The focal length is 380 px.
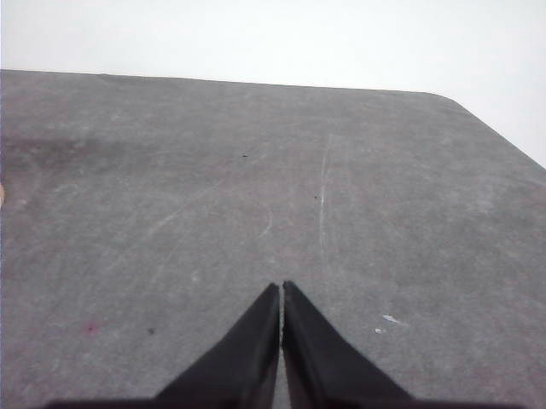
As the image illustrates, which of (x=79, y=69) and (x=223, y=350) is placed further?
(x=79, y=69)

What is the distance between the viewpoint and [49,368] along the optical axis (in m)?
0.214

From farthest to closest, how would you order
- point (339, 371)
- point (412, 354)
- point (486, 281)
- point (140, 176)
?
point (140, 176), point (486, 281), point (412, 354), point (339, 371)

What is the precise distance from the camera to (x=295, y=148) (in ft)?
1.575

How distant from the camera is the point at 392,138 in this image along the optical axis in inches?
20.93

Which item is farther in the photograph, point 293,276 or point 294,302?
point 293,276

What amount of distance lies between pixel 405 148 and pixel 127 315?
0.393 meters

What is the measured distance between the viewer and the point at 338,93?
686 millimetres

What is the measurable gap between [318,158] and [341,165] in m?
0.030

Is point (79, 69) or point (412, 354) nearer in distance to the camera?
point (412, 354)

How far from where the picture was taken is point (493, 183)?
0.442 metres

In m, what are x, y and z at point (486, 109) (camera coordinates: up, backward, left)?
(0.177, -0.732, -0.389)

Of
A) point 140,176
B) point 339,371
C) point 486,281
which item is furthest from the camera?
point 140,176

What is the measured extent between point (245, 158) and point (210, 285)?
8.00 inches

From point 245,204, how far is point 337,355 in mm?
291

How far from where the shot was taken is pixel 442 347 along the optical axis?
0.248 m

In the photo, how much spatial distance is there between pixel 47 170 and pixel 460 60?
2.161 feet

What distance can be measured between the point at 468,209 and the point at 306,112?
286mm

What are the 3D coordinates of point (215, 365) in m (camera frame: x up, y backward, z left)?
(-0.032, -0.077, 0.013)

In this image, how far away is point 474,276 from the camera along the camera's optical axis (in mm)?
307

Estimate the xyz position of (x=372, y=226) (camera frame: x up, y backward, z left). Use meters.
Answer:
(-0.021, -0.354, -0.084)

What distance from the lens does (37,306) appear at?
249 mm

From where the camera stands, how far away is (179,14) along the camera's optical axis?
2.038ft
